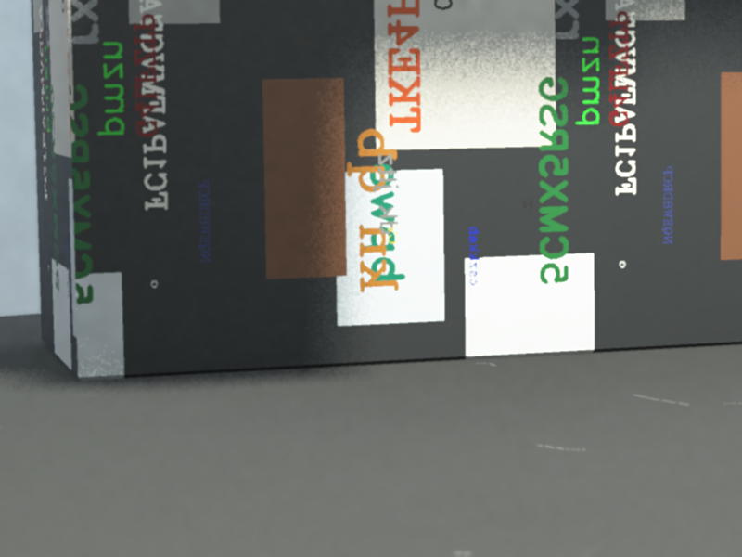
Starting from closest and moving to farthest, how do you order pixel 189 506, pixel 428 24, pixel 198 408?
pixel 189 506 → pixel 198 408 → pixel 428 24

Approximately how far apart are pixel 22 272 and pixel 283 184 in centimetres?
259.6

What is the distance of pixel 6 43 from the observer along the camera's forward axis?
2.892 meters

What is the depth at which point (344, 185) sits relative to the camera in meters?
0.389

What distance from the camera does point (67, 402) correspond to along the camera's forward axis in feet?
1.161

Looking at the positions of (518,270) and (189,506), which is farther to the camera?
(518,270)

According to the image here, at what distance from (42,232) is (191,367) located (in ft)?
0.205

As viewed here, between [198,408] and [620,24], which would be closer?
[198,408]

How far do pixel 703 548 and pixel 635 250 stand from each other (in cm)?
17.5

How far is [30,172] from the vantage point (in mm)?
2931

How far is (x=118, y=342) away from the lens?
38.0cm

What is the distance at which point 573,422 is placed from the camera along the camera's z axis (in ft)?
1.065

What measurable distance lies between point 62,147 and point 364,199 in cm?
5.9

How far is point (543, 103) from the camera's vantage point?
1.309 feet

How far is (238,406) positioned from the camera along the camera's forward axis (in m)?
0.347

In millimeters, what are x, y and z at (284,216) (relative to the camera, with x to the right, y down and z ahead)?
(-17, -12, 387)

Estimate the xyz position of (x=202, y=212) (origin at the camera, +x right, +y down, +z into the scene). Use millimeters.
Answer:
(-32, -13, 382)

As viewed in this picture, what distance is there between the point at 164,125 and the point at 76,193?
2.1 cm

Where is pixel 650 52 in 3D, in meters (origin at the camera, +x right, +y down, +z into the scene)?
(0.057, -0.046, 0.404)

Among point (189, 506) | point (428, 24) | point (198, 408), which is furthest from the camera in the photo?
point (428, 24)

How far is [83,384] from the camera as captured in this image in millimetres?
375

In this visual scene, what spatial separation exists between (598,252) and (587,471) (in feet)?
0.413

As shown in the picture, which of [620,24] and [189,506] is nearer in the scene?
[189,506]
